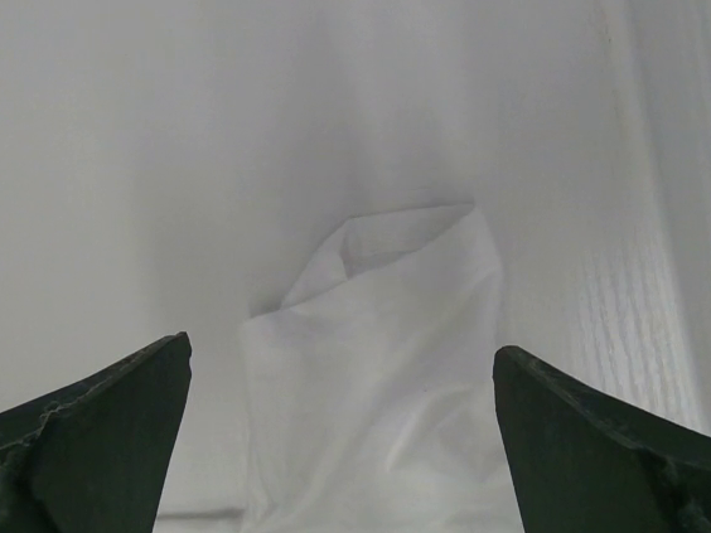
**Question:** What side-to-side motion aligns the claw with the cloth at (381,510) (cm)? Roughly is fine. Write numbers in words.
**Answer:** right: two centimetres

